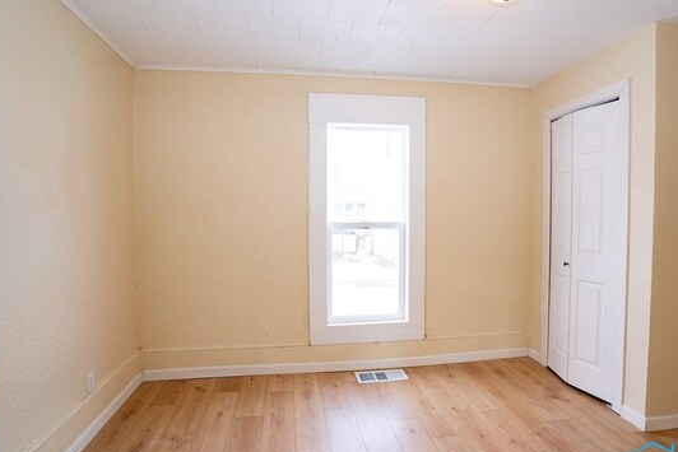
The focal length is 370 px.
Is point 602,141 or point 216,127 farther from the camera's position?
point 216,127

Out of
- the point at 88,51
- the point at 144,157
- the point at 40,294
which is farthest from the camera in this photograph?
the point at 144,157

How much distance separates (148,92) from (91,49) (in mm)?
626

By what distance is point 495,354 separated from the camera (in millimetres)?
3398

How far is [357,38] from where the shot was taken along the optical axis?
2521 mm

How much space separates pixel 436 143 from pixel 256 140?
1570 mm

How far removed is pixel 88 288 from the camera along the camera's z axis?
7.75ft

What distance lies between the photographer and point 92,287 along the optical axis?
2409 mm

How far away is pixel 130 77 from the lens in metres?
2.98

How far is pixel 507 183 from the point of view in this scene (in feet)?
11.1

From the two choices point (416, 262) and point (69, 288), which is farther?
point (416, 262)

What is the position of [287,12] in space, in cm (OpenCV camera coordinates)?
(-30, -125, 220)

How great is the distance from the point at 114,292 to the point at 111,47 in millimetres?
1716

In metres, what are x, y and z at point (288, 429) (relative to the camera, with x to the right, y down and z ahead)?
(-0.32, 1.30, 2.36)

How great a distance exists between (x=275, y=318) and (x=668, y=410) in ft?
9.32

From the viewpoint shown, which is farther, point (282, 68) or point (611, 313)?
point (282, 68)

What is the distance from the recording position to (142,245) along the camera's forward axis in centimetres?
307

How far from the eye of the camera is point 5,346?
5.56 feet

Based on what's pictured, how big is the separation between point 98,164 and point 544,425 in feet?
11.1

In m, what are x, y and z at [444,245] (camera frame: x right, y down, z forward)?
(0.97, 0.18, 3.33)

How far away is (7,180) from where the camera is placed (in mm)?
1711

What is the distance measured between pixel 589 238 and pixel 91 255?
3471 mm

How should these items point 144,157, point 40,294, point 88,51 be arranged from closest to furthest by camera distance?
point 40,294, point 88,51, point 144,157
